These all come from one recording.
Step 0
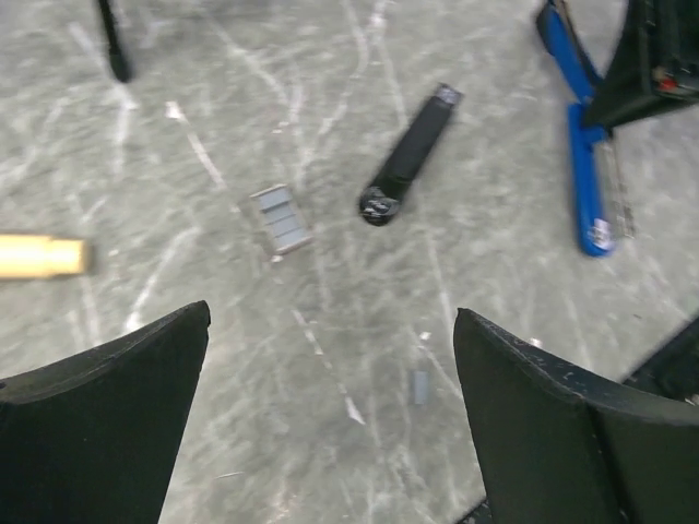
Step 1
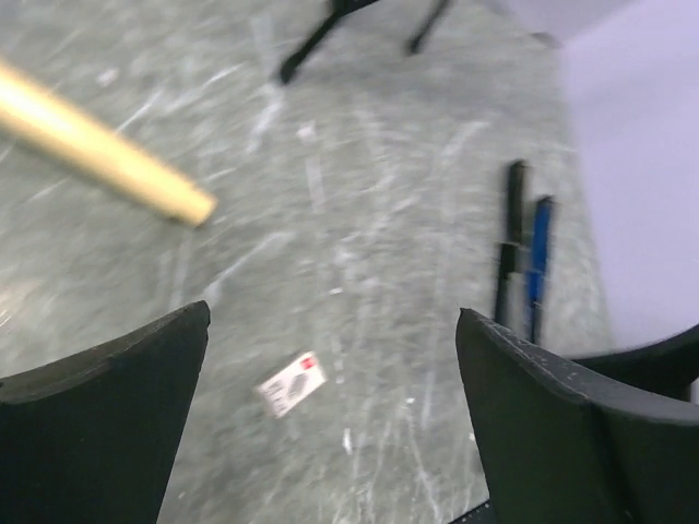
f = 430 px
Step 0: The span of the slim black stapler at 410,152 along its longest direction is 14.8 cm.
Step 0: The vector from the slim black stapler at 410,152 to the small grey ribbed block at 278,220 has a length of 12.3 cm.
